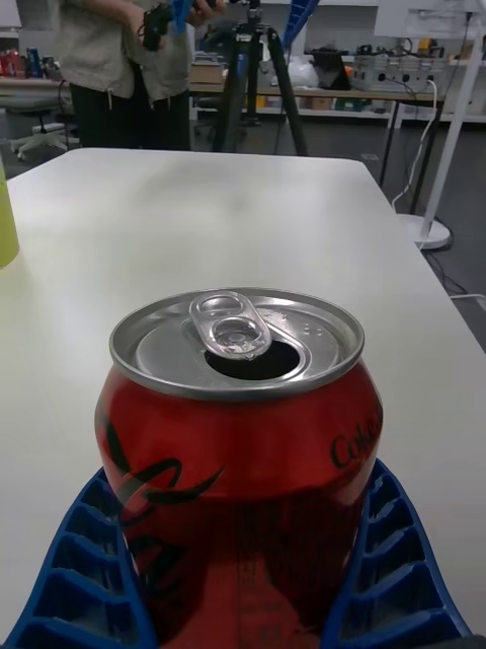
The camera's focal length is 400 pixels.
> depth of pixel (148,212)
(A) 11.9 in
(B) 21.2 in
(B)
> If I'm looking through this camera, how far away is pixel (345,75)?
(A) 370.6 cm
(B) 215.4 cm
(B)
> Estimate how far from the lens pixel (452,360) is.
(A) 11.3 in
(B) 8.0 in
(A)
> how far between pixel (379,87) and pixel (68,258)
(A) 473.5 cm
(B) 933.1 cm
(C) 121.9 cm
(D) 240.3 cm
(D)
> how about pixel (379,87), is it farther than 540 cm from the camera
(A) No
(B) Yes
(A)
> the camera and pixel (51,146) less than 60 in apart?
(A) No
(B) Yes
(A)
